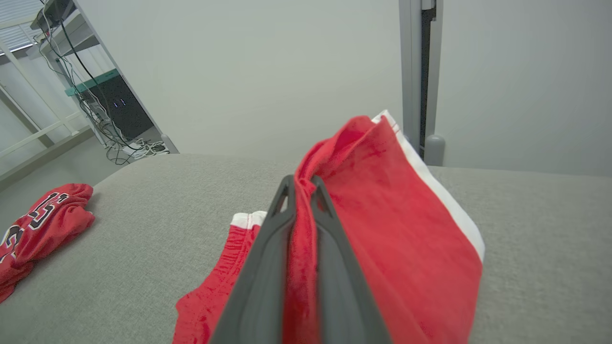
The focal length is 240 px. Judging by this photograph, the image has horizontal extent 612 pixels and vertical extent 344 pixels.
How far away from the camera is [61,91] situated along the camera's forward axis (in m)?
2.012

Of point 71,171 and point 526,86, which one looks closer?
point 526,86

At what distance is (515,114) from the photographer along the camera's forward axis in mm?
401

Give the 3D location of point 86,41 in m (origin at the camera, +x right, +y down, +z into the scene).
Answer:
(-1.031, -0.604, 1.055)

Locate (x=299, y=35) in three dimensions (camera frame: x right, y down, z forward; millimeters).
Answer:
(-11, -278, 481)

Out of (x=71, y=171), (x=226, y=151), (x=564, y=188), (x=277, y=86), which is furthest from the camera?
(x=71, y=171)

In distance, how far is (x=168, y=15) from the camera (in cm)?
59.1

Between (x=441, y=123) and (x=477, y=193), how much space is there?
29.8 centimetres

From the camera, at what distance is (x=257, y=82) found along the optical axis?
603 mm

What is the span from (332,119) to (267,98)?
18.3cm

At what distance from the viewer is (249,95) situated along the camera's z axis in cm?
64.4

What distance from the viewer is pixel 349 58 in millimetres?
467

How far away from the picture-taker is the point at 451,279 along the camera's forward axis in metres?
0.139

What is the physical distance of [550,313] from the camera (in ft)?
0.423

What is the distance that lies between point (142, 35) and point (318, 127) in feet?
1.956

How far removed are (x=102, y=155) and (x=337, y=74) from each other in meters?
2.011

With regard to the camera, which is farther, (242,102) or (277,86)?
(242,102)

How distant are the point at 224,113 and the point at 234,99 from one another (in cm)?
8.0

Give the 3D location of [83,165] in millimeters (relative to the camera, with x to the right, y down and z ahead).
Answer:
(-1625, -23, 1662)

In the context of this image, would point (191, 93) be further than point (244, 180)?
Yes

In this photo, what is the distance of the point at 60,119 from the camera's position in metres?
2.030

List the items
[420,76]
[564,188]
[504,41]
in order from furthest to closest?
1. [420,76]
2. [504,41]
3. [564,188]

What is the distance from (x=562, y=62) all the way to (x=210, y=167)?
1.897 feet
